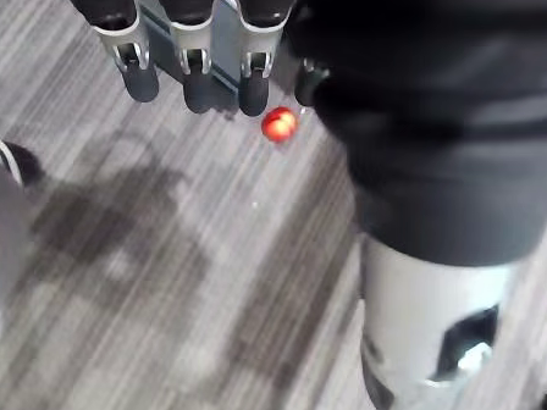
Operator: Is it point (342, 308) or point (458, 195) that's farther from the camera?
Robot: Point (342, 308).
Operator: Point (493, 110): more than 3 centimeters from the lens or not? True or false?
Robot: True
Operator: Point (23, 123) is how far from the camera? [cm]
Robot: 49.3 centimeters or so.
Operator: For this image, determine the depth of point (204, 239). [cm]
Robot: About 62.5 centimeters.
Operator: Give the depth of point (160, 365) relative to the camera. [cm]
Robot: Point (160, 365) sits about 61.0 centimeters away.
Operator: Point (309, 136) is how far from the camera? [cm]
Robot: The depth is 69.9 centimeters.
